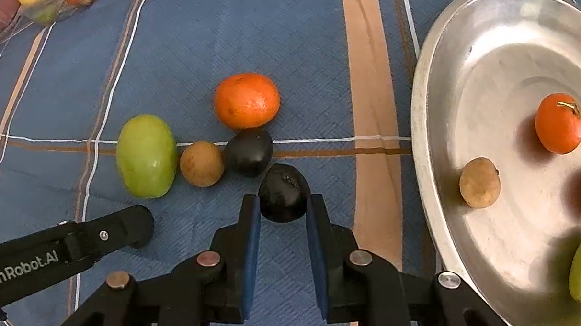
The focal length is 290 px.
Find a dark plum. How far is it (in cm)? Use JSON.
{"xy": [283, 191], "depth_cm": 12.3}
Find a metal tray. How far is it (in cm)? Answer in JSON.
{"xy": [424, 105], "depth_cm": 12.5}
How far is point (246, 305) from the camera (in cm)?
6.7
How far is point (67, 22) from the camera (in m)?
0.303
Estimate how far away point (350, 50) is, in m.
0.179
